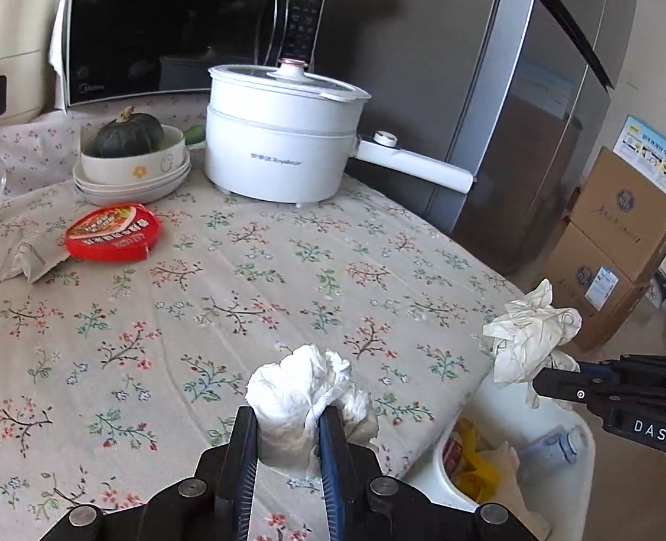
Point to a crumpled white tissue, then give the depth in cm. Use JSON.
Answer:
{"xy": [307, 394], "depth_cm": 11.5}

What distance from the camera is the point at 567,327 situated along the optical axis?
19.8cm

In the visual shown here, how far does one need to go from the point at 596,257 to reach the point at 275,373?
4.111ft

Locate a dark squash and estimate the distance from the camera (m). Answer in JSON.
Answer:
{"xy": [127, 137], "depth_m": 0.400}

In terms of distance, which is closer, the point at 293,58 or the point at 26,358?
the point at 26,358

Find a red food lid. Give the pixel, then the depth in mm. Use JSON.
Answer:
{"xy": [113, 231], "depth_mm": 374}

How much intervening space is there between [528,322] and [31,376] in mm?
374

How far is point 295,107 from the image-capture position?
0.42 meters

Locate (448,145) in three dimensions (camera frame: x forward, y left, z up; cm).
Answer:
(67.3, -23.4, 25.4)

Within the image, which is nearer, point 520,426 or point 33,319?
point 33,319

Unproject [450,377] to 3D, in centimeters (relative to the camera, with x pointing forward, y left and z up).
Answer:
(32.9, -11.6, -10.0)

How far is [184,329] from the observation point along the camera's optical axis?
0.982ft

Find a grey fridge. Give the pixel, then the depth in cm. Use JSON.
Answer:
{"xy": [543, 81], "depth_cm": 64.4}

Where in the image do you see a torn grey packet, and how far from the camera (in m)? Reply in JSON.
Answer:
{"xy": [29, 259], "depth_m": 0.278}

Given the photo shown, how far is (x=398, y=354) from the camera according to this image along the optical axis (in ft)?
1.11

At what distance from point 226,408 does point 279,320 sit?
108 mm

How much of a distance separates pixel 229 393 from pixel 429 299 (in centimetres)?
26.5

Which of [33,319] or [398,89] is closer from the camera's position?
[33,319]

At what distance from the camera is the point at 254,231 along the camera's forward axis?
455 millimetres

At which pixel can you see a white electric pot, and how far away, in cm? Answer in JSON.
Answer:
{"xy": [280, 143], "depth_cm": 45.2}

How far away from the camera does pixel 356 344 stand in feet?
1.10

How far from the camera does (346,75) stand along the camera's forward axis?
2.651ft

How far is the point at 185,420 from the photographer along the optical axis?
229 millimetres
